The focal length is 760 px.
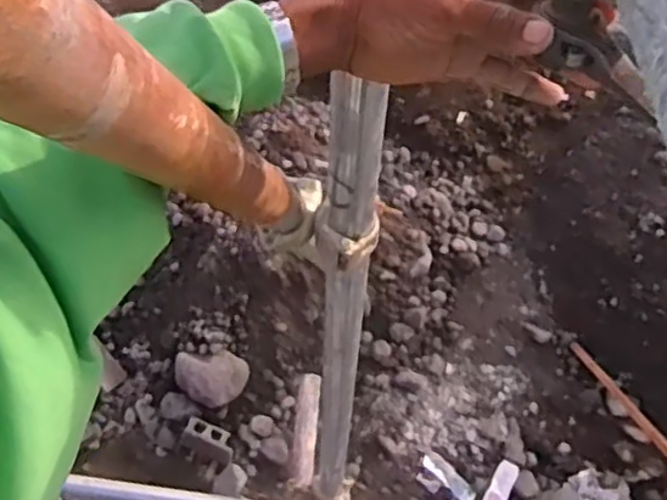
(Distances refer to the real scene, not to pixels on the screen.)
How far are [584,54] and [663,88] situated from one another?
0.108 meters

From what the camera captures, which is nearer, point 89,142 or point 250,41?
point 89,142

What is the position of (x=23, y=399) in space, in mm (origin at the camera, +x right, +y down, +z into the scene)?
(-150, 72, 367)

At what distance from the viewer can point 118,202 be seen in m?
0.411

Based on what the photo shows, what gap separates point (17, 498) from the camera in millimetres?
374

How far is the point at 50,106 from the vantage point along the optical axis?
0.222 metres

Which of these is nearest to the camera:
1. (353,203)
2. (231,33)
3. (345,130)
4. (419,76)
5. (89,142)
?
(89,142)

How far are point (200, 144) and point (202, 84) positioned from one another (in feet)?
0.229

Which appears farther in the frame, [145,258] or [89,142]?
[145,258]

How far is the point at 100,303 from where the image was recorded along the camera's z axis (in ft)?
1.398

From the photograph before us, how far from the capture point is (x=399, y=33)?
451 millimetres

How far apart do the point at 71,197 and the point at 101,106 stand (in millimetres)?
162

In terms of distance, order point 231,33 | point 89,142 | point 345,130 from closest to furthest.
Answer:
point 89,142 → point 231,33 → point 345,130

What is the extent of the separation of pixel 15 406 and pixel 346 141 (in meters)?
0.389

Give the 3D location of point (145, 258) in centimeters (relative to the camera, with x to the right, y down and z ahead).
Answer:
(-11.1, 0.5, 44.8)

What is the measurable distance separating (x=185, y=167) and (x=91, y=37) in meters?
0.140

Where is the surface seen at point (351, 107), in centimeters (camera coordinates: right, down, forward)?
(1.5, -12.0, 63.6)

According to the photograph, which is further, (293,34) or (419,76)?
(419,76)

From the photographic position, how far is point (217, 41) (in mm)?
409

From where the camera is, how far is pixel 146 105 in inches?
10.83

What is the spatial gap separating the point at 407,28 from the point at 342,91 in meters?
0.181

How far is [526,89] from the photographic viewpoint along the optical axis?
51.4 centimetres

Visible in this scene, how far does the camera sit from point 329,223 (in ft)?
2.554
